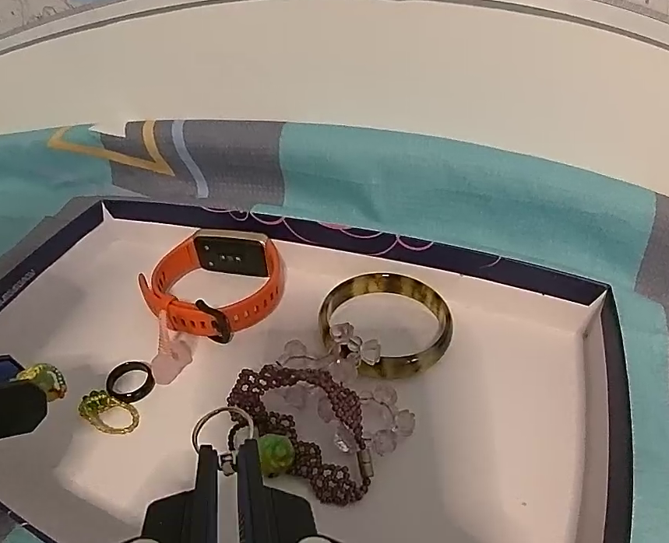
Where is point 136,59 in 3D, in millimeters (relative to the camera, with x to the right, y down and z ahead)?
(-146, -176, 333)

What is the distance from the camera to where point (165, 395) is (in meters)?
0.187

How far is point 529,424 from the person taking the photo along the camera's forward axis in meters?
0.175

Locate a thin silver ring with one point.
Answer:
(216, 425)

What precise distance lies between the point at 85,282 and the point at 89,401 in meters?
0.103

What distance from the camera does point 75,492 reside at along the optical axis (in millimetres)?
146

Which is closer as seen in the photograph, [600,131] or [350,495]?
[350,495]

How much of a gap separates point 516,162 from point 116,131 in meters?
0.309

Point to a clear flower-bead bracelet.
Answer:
[371, 404]

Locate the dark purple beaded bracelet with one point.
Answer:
(298, 417)

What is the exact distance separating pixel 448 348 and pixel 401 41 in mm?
187

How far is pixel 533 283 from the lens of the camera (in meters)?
0.212

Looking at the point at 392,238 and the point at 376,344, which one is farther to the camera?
the point at 392,238

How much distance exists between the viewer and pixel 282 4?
0.280 meters

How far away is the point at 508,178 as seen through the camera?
0.916ft

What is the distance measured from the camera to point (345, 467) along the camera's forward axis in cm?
15.3

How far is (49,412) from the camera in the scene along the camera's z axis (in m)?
0.175

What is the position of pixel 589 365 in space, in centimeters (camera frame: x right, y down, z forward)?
(11.9, 3.7, 19.5)

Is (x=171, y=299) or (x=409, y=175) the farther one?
(x=409, y=175)

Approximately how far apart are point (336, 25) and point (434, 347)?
0.682ft
